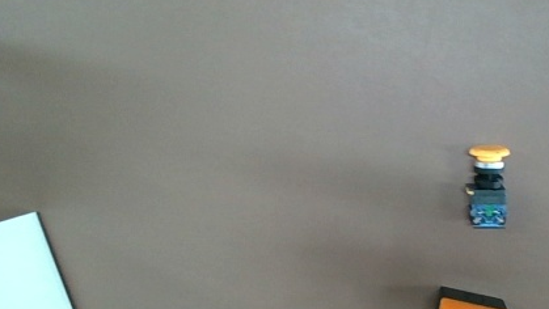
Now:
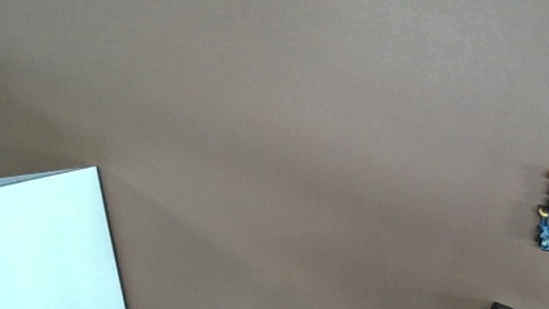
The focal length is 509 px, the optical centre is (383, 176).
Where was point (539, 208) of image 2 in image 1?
[466, 187]
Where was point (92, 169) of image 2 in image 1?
[31, 215]
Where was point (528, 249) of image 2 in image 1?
[463, 229]
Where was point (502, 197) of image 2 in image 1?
[429, 181]
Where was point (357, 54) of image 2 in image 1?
[263, 63]
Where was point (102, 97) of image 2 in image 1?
[29, 143]
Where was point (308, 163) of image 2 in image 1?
[235, 176]
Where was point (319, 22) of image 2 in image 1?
[221, 38]
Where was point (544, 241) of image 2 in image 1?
[475, 219]
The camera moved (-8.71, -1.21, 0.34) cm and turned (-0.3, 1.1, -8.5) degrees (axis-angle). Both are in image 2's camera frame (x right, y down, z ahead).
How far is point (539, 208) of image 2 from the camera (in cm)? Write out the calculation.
In image 1: (466, 187)
Lens distortion: small
Corrected for the turn = (466, 187) rotated by (0.3, -1.1, 8.5) degrees = (454, 196)
Disparity in x = 454 − 539 = -85 px
Pixels from centre = 454 − 383 = 71 px
Depth = (focal length × move right − pixels from centre × move ahead) ÷ disparity = (509 × (-8.71) − 71 × 0.34) ÷ (-85) = (-4433.39 − 24.14) ÷ (-85) = -4457.53 ÷ (-85) = 52.4 cm
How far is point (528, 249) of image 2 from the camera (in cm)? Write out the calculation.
In image 1: (463, 229)
Lens distortion: small
Corrected for the turn = (463, 229) rotated by (0.3, -1.1, 8.5) degrees = (445, 237)
Disparity in x = 445 − 528 = -83 px
Pixels from centre = 445 − 383 = 62 px
Depth = (focal length × move right − pixels from centre × move ahead) ÷ disparity = (509 × (-8.71) − 62 × 0.34) ÷ (-83) = (-4433.39 − 21.08) ÷ (-83) = -4454.47 ÷ (-83) = 53.7 cm
